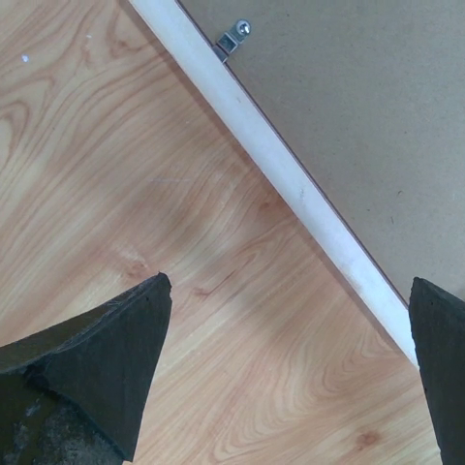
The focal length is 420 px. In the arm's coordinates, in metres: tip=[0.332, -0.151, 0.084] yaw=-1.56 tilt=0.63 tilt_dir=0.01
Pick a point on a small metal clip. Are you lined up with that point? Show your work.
Small metal clip: pixel (232, 39)
Going straight down, the gripper lands at: (289, 232)
Gap right in the image ~ -0.027 m
Gap up in the image ~ 0.093 m
Image right, in the arm's axes = (cos(yaw), sin(yaw)) = (cos(-1.56), sin(-1.56)) = (0.011, -1.000)
Image up, in the arm's axes = (-sin(yaw), cos(yaw)) = (1.000, 0.011)
Move = gap right * image right + gap up * image up = -0.027 * (0.011, -1.000) + 0.093 * (1.000, 0.011) = (0.093, 0.028) m
Goal = tip + move = (0.332, -0.151) + (0.093, 0.028) = (0.425, -0.123) m
Distance to move = sqrt(0.093**2 + 0.028**2) = 0.097 m
Lined up (within 0.02 m)? 0.097 >= 0.02, so no
